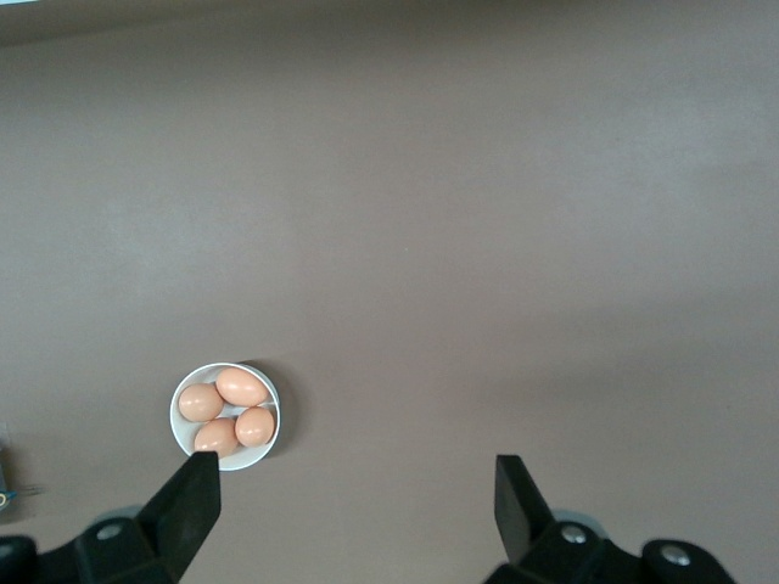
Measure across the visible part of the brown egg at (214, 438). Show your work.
True size ≈ 4.3 cm
Endpoints: (195, 438), (236, 438)
Size in pixels = 236 − 195 = 41 px
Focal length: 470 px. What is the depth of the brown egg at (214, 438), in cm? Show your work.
Depth = focal length × true size / size in pixels = 470 × 4.3 / 41 = 49.3 cm
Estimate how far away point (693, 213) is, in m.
0.528
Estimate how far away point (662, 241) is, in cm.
53.0
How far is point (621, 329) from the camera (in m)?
0.539
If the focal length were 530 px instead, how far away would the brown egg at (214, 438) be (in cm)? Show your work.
Depth = focal length × true size / size in pixels = 530 × 4.3 / 41 = 55.6 cm
